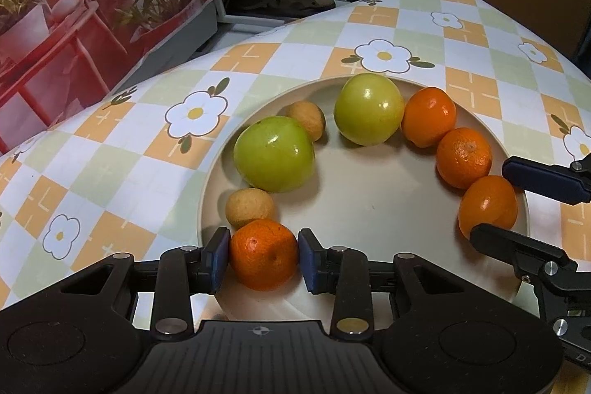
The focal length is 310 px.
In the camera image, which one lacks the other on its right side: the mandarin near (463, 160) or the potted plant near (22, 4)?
the mandarin
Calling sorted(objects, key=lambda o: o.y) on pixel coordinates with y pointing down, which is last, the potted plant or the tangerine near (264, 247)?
the tangerine
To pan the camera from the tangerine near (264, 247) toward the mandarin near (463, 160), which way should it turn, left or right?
right
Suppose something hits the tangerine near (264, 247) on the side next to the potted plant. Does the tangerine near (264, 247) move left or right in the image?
right
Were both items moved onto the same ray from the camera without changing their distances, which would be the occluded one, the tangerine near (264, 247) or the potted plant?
the potted plant
